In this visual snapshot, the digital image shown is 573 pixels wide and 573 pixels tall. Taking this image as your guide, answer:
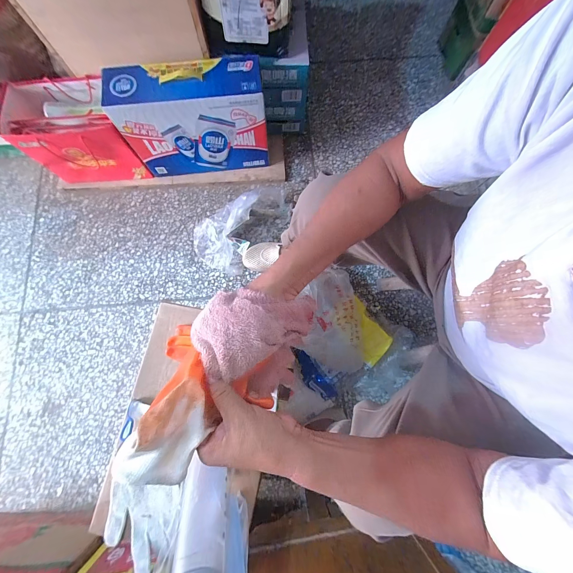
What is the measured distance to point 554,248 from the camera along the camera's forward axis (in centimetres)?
17.6

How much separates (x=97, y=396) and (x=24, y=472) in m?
0.280

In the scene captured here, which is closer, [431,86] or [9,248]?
[9,248]

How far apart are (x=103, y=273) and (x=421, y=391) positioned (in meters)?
0.974

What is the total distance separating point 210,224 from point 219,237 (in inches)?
1.91

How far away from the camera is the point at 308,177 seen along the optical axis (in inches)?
35.46

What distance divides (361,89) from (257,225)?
0.728 meters

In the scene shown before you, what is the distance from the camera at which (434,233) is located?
0.396 m

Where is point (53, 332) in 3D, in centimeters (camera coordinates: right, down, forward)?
(-76.0, 15.0, 79.5)

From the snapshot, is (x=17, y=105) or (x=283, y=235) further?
(x=17, y=105)

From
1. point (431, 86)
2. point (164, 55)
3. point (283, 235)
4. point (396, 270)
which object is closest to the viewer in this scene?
point (396, 270)

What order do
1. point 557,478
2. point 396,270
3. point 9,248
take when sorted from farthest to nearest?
point 9,248 → point 396,270 → point 557,478

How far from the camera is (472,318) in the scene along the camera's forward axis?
0.287 metres

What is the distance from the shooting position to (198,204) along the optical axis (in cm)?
87.8

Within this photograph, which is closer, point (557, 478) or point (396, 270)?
point (557, 478)

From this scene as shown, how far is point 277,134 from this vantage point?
0.891 m

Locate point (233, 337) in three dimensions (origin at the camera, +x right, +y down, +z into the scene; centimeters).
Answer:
(-5.3, 5.0, 24.1)

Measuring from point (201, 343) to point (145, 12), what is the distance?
0.852 m

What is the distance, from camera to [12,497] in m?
0.708

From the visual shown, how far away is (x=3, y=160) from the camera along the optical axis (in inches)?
37.51

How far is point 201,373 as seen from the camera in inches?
9.20

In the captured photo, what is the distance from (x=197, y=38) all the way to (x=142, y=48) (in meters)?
0.181

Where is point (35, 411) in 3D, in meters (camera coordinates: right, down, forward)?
(-0.774, 0.386, 0.750)
